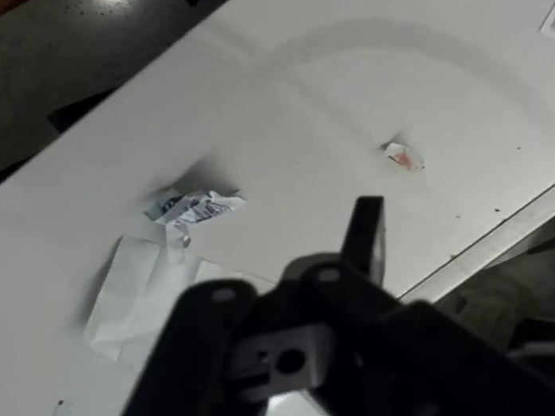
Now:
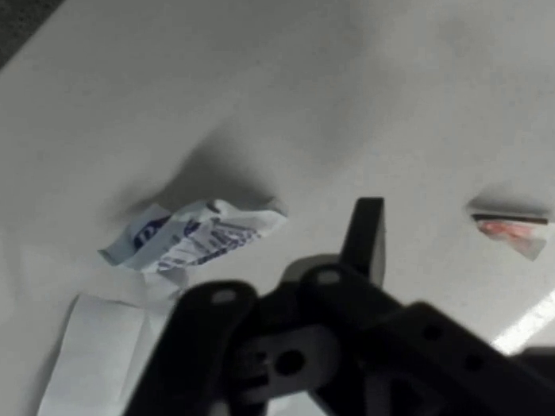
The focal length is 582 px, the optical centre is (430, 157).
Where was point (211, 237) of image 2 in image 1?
[205, 209]
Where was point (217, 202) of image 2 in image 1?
[210, 192]
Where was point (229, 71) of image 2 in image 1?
[220, 122]
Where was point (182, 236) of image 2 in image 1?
[189, 207]
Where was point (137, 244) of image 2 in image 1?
[164, 210]
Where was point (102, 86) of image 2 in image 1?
[149, 124]
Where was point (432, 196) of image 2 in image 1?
[326, 194]
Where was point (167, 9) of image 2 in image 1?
[188, 87]
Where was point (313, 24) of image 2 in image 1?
[267, 101]
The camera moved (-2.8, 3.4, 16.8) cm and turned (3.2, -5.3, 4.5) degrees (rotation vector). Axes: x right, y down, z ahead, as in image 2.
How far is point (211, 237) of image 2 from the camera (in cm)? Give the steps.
Match in image 1: (205, 209)
Lens distortion: small
Corrected for the turn = (205, 209) rotated by (-3.2, 5.3, -4.5) degrees = (269, 255)
Disparity in x = 269 − 211 = 58 px
Pixels from centre = 269 − 430 = -161 px
Depth = (focal length × move right − pixels from centre × move ahead) / disparity = (582 × (-2.8) − (-161) × 16.8) / 58 = (-1629.6 − (-2704.8)) / 58 = 1075.2 / 58 = 18.5 cm
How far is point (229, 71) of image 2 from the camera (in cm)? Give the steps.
Match in image 1: (220, 122)
Lens distortion: small
Corrected for the turn = (220, 122) rotated by (-3.2, 5.3, -4.5) degrees = (278, 169)
Disparity in y = 169 − 71 = 98 px
Pixels from centre = 169 − 157 = 12 px
Depth = (focal length × move down − pixels from centre × move ahead) / disparity = (582 × 3.4 − 12 × 16.8) / 98 = (1978.8 − 201.6) / 98 = 1777.2 / 98 = 18.1 cm
